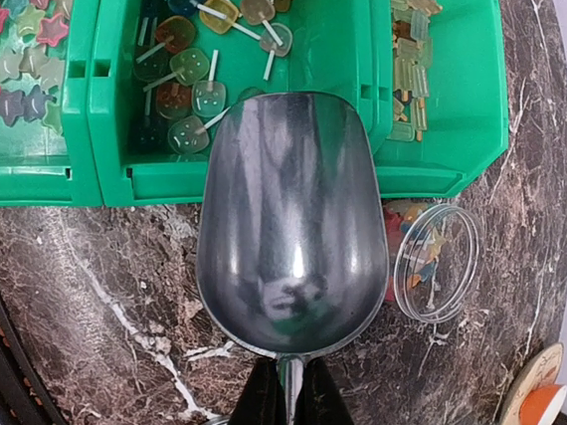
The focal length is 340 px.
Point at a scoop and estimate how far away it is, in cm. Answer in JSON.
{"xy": [291, 267], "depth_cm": 8.8}
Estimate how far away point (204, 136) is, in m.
0.193
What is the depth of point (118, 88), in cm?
11.9
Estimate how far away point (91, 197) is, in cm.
14.5
